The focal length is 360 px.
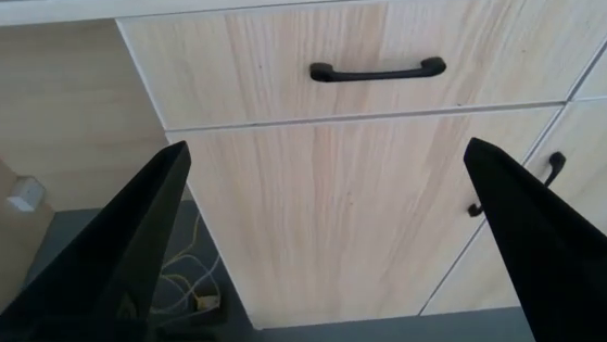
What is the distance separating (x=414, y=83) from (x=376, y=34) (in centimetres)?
8.1

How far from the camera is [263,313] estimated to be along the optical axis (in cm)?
95.1

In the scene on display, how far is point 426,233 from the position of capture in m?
0.697

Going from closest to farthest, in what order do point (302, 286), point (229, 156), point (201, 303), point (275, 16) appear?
point (275, 16) < point (229, 156) < point (302, 286) < point (201, 303)

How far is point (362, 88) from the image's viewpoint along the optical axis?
38.0 centimetres

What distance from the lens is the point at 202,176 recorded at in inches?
18.40

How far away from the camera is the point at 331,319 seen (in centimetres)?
108.0

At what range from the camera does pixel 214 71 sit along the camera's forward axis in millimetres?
340

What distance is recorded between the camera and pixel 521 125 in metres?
0.475

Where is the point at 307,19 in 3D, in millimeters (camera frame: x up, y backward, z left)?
(135, -312, -4)

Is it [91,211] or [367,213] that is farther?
[91,211]

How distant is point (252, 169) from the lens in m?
0.467

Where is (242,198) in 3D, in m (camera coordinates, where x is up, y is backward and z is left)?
(-0.040, -0.517, 0.088)

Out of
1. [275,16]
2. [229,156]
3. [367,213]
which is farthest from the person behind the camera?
[367,213]

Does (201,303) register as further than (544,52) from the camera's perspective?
Yes

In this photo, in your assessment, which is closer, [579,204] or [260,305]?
[579,204]

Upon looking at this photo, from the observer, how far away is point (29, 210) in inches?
47.14

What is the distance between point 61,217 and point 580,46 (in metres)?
1.507

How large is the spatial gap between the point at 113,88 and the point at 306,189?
0.683 meters

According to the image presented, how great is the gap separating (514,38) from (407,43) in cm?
11.6

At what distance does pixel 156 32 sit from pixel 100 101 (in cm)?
76.8

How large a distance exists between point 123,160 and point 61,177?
22.9cm

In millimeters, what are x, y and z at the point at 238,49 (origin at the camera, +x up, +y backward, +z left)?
(112, -325, 60)
